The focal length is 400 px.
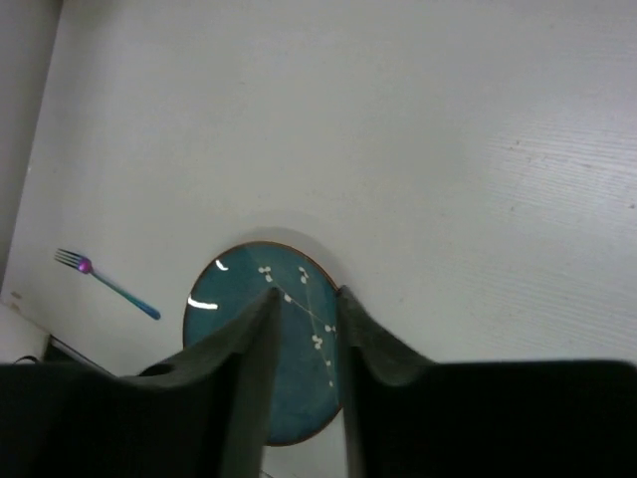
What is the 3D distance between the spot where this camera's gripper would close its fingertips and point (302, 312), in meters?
0.265

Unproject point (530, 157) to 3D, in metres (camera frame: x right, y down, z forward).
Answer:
(0.182, -0.073, 0.339)

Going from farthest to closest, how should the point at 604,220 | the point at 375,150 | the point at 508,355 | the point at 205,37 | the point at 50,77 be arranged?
the point at 50,77 > the point at 205,37 > the point at 375,150 > the point at 508,355 > the point at 604,220

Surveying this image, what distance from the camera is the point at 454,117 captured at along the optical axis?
0.366 m

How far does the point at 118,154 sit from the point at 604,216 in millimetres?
578

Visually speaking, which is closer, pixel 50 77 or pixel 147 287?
pixel 147 287

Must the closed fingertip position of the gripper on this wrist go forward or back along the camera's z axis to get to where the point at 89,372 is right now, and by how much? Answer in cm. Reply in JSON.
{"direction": "back", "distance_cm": 11.4}

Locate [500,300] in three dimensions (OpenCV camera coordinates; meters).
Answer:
(0.158, 0.051, 0.344)

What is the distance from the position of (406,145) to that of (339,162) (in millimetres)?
71

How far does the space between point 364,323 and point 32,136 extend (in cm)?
77.5

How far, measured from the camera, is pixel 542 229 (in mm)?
333

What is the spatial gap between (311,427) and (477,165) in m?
0.303

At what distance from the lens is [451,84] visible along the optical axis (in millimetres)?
369

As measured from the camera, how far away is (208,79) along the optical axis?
49.0 cm

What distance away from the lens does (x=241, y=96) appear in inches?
18.42

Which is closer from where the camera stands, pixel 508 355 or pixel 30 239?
pixel 508 355

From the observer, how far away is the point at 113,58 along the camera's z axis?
567mm

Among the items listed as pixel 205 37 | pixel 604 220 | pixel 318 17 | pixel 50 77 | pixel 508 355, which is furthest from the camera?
pixel 50 77

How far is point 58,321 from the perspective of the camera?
600 millimetres

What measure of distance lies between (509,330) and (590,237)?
0.331 ft

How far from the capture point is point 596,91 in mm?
321

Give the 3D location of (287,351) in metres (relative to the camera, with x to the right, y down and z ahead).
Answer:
(-0.036, 0.117, 0.421)

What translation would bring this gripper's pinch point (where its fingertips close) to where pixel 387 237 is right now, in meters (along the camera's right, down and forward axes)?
(0.071, -0.024, 0.239)

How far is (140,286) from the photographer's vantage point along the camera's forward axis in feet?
1.735

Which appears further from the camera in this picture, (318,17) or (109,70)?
(109,70)

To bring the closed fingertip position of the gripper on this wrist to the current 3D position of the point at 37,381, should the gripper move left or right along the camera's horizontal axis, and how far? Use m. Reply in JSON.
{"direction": "left", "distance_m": 0.019}

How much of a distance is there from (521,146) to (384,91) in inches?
5.55
